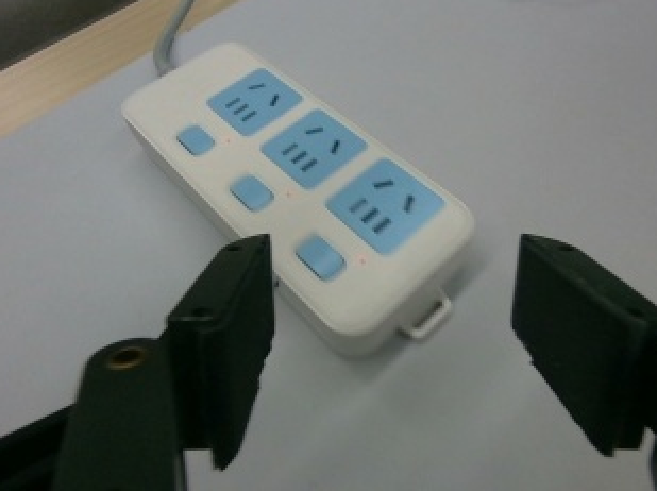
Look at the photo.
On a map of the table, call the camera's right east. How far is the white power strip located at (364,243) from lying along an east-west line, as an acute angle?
About 48°

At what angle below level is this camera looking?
About 58°

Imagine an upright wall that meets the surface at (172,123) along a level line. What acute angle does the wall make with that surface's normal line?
About 3°

